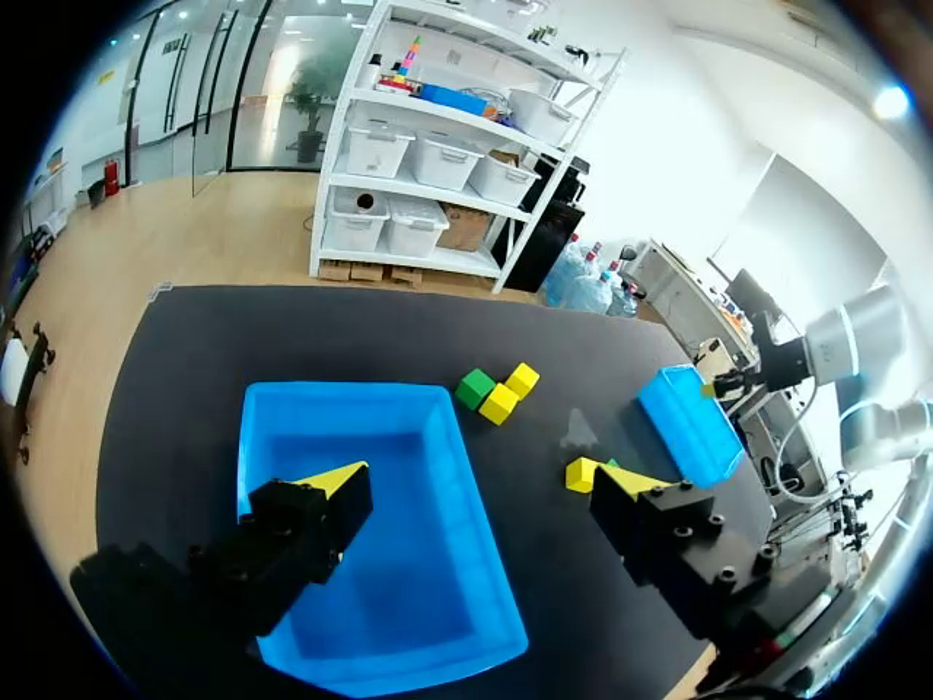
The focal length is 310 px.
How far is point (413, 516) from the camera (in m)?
0.24
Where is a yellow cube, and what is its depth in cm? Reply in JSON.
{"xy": [500, 401], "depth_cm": 33.5}
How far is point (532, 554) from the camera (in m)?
0.25
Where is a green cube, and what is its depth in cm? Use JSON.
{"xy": [477, 385], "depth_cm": 33.9}
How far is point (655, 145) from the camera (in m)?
1.85
